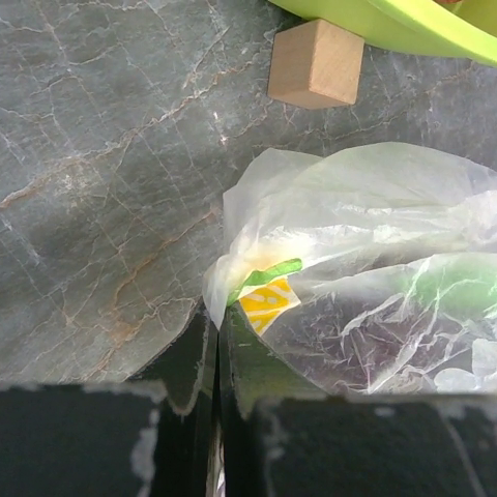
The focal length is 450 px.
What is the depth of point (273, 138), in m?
0.222
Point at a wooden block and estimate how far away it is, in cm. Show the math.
Position in the image: (317, 49)
Opposite edges: (273, 57), (360, 70)
Apparent span = sqrt((360 - 273)^2 + (70 - 57)^2) = 88 px
Real span ≈ 4.0 cm
Distance from the camera = focal length * real span / apparent span = 450 * 4.0 / 88 = 20.5 cm
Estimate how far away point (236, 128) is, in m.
0.209
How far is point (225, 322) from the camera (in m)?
0.119
